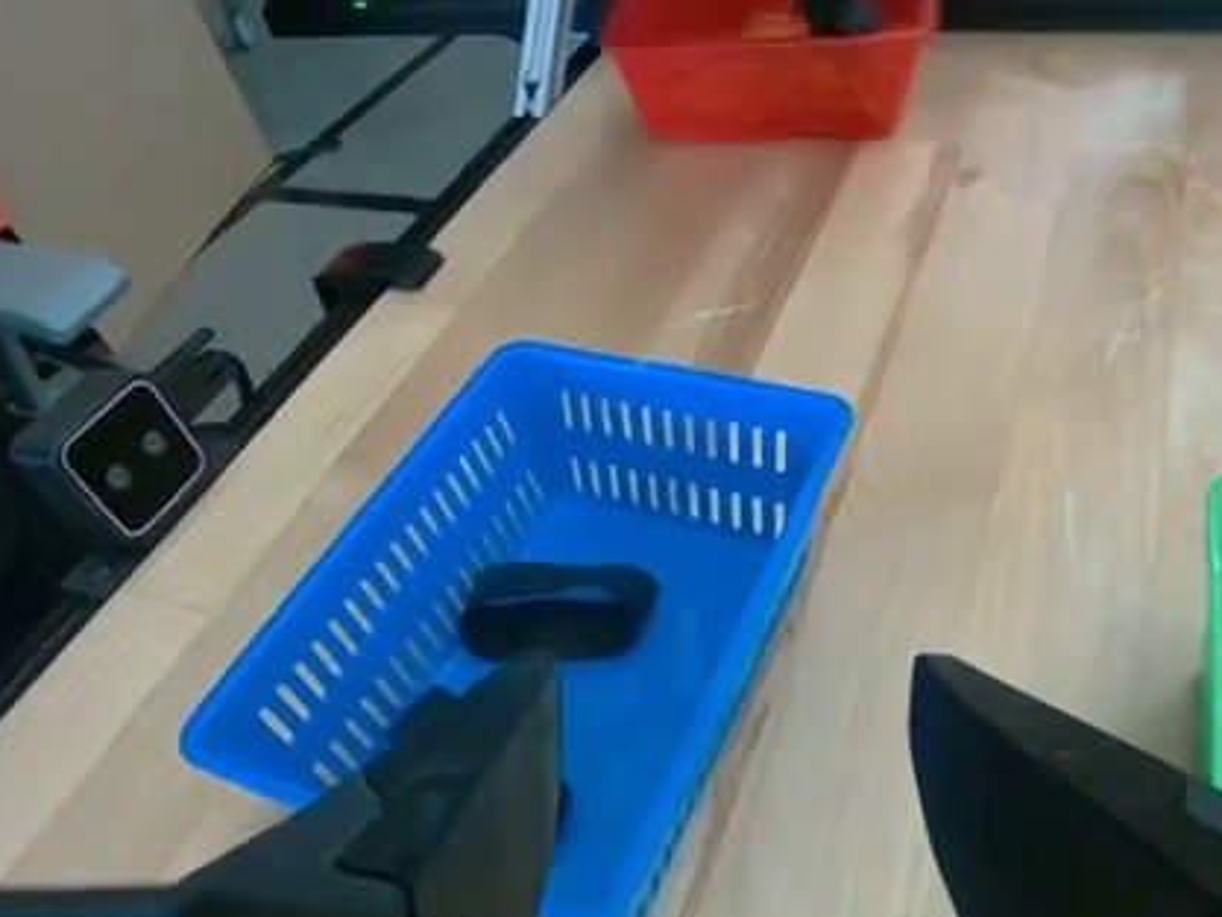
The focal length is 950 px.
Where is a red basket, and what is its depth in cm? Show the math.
Location: (722, 86)
Edge pixels: (619, 70), (912, 70)
Span in the image = 912 − 619 = 293 px
Real span ≈ 13.2 cm
Distance from the camera = focal length × real span ÷ span in the image = 950 × 13.2 ÷ 293 = 42.8 cm
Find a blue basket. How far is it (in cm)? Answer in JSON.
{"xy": [599, 458], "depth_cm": 30.3}
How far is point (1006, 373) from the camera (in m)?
0.33
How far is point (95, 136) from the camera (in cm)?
196.4
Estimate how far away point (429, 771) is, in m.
0.07
